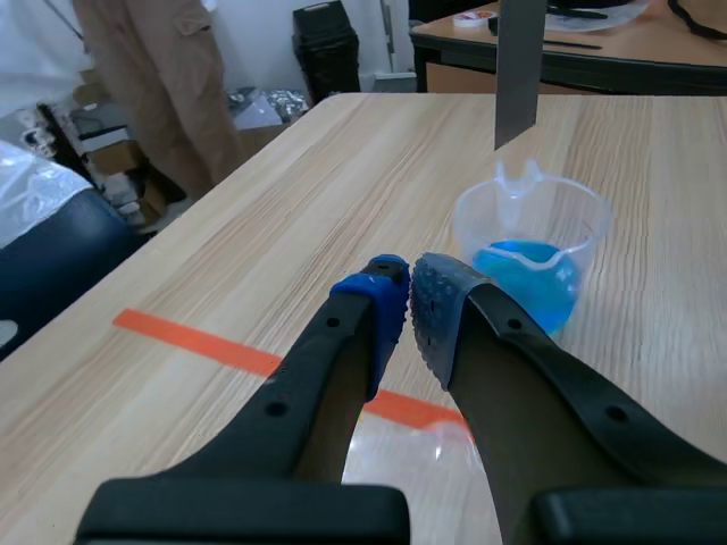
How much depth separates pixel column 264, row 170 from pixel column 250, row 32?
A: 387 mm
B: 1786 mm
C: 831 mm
B
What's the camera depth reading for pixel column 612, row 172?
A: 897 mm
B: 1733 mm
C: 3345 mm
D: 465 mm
D
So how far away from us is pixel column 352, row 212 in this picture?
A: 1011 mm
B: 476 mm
B
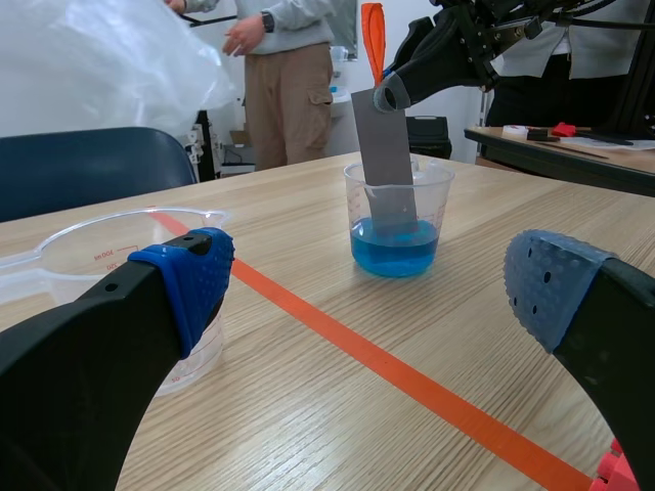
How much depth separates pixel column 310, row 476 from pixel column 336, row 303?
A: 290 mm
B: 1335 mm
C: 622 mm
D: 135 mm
D
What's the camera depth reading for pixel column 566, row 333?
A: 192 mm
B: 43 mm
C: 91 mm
C
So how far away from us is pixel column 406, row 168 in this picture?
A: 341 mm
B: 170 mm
A
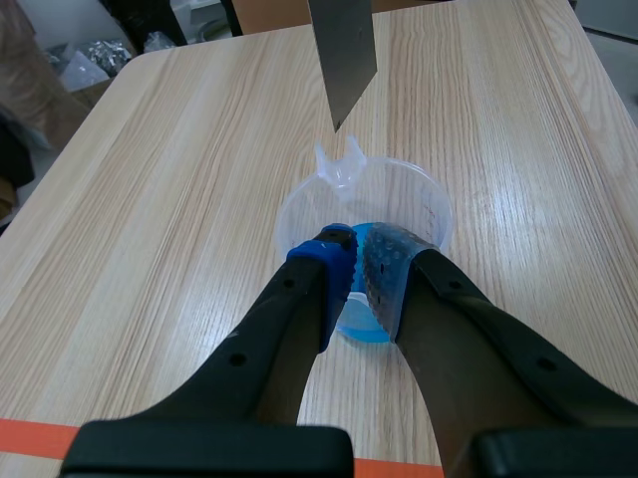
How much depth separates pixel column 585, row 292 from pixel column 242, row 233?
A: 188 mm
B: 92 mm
B
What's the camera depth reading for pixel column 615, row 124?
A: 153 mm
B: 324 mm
B
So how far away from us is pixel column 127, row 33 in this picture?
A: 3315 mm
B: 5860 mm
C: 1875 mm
C
